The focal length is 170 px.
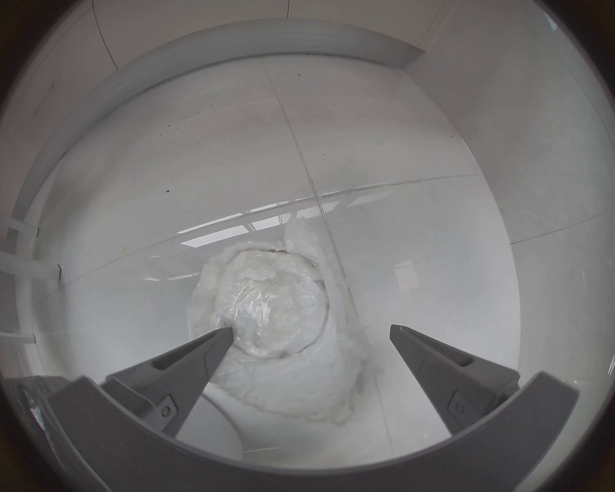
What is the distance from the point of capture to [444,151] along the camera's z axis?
25.9 centimetres

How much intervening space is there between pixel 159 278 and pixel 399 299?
0.288m

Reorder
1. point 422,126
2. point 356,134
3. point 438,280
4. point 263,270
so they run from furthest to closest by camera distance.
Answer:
1. point 422,126
2. point 356,134
3. point 438,280
4. point 263,270

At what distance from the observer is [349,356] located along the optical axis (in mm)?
162

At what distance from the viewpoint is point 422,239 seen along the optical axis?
0.671ft

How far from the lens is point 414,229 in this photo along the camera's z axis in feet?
0.675

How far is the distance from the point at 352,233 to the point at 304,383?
0.179m

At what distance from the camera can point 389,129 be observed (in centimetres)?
24.3

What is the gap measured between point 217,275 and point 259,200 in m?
0.097

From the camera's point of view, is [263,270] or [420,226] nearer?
[263,270]

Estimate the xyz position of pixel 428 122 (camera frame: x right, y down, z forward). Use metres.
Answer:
(0.280, -0.287, 0.275)

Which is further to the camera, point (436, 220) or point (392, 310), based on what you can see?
point (436, 220)

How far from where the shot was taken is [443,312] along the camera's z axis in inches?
7.41

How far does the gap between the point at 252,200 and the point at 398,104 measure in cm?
38.7

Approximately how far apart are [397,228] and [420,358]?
174 millimetres

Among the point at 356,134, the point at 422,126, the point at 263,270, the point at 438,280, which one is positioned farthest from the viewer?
the point at 422,126

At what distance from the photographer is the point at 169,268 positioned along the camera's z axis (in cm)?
15.5

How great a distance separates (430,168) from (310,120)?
22.3 centimetres

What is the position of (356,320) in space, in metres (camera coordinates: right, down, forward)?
(0.054, 0.082, 0.172)

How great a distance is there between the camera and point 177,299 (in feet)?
0.492

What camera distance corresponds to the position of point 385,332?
0.173 metres

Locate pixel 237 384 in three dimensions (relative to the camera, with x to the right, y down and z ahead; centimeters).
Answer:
(-7.6, 14.8, 13.8)

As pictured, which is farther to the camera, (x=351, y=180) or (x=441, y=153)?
(x=441, y=153)
